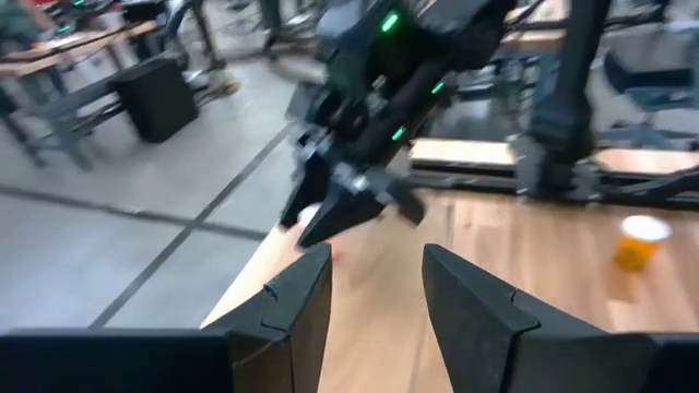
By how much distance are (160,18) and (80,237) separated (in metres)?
2.576

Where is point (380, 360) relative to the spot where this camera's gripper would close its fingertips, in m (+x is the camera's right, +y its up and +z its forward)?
(0.013, -0.109, 0.171)

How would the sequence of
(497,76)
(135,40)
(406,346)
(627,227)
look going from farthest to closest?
(135,40)
(497,76)
(627,227)
(406,346)

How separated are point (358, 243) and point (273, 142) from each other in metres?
2.537

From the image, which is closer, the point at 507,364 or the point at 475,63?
the point at 507,364

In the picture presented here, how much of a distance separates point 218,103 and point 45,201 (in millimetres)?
1772

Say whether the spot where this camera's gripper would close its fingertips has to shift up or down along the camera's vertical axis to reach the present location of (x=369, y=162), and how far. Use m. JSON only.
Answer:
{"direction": "up", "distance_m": 0.051}

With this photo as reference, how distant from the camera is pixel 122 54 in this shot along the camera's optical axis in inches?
139.57

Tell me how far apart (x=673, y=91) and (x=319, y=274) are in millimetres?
2251

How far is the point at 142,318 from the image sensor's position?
158.3cm

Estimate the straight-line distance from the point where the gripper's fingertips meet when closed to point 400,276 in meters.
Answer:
0.243

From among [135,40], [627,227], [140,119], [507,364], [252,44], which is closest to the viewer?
[507,364]

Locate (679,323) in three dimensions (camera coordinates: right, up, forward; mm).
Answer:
(390, -148, 417)

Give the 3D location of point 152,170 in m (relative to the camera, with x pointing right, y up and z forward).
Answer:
(-1.530, 0.220, 2.699)

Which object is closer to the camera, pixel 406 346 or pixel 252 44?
pixel 406 346

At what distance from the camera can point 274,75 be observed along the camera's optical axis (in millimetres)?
4196

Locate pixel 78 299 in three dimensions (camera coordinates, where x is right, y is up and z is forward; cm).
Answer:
(-135.3, -49.6, 173.0)

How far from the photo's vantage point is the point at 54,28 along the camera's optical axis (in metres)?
2.831

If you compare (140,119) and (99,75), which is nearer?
(140,119)

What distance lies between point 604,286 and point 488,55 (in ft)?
1.223

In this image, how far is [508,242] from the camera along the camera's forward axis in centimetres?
55.4

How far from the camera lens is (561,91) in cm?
53.5

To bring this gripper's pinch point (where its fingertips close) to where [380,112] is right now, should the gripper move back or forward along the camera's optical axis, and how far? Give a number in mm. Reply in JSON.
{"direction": "forward", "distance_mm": 186}

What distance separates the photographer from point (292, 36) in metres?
5.201

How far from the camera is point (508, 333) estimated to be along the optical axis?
0.199 feet

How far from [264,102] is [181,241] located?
1978 millimetres

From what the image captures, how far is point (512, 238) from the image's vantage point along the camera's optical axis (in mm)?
561
